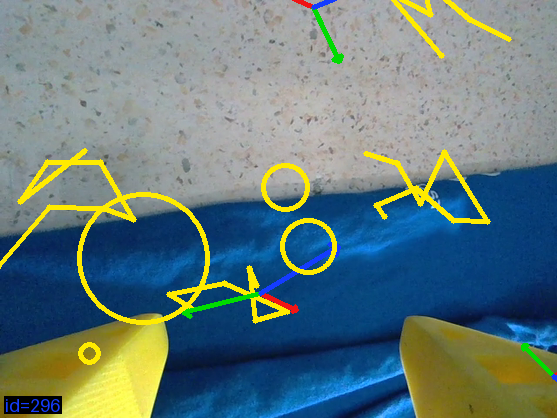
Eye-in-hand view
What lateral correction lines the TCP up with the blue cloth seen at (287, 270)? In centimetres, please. 0.2 right
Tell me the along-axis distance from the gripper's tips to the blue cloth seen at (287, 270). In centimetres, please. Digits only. 5.8
